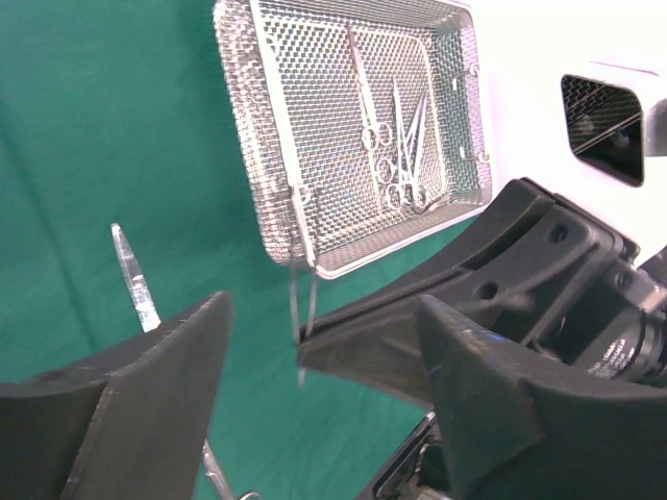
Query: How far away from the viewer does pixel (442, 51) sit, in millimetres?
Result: Around 537 millimetres
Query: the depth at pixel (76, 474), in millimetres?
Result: Around 64 millimetres
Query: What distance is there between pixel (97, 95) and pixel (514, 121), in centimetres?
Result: Around 54.2 centimetres
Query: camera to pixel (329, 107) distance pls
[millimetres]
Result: Around 423 millimetres
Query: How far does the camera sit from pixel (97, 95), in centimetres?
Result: Around 27.3 centimetres
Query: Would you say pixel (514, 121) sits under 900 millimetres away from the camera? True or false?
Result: True
